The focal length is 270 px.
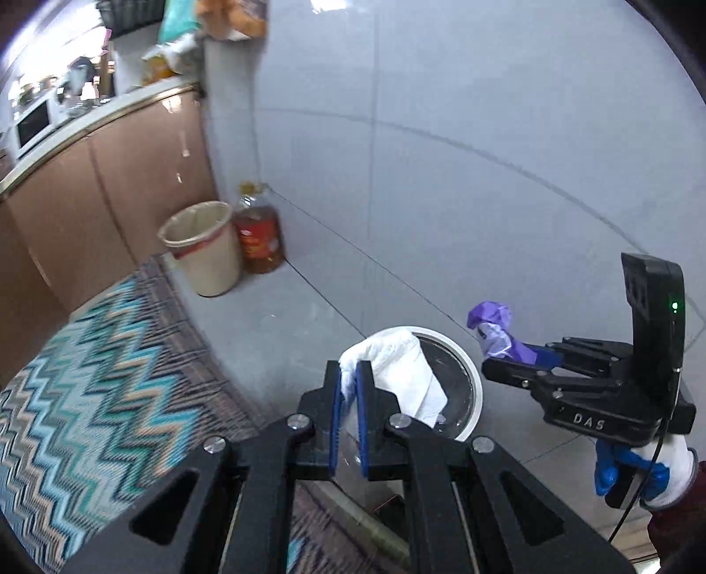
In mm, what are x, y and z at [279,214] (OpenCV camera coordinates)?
(-254, -298, 926)

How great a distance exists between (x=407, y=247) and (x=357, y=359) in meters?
0.40

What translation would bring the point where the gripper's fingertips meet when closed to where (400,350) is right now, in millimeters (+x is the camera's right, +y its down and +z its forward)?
(27, -6, 10)

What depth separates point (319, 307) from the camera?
0.91 metres

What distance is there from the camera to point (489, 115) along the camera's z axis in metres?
0.25

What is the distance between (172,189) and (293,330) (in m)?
0.74

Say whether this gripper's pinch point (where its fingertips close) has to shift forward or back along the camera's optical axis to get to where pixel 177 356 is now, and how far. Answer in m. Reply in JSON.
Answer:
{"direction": "forward", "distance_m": 0.094}

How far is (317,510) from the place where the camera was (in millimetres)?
145

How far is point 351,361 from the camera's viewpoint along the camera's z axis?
0.12 metres

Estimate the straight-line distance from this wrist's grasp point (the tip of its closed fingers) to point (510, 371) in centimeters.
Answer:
11.7

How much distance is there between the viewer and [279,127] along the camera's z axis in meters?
0.64

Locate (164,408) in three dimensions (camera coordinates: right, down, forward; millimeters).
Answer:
(-166, 100, 186)

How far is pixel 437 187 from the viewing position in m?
0.37

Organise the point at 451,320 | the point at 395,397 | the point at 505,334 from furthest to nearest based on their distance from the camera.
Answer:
the point at 451,320
the point at 505,334
the point at 395,397

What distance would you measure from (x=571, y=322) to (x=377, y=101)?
45.2cm

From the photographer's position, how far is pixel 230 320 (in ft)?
2.83

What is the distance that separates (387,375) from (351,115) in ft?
1.58

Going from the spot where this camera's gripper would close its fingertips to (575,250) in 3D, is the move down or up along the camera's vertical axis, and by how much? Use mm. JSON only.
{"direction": "up", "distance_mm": 91}

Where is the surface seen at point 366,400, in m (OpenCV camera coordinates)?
(0.006, 0.036, 0.090)

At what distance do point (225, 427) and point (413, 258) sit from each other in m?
0.42

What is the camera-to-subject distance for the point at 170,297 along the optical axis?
10.85 inches

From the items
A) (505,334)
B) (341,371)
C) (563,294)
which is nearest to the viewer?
(341,371)

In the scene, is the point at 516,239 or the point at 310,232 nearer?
the point at 516,239

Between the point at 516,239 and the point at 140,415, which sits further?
the point at 516,239

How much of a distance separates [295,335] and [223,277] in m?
0.35

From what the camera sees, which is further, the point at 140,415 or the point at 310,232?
the point at 310,232

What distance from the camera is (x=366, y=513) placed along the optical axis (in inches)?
6.11
